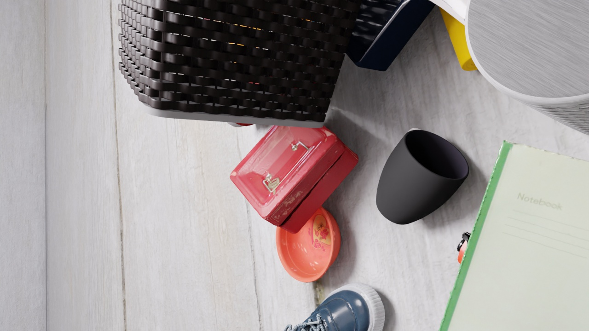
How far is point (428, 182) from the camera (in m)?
0.478
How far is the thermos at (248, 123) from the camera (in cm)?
73.3
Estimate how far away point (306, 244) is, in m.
0.637
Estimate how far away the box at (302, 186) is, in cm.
62.9
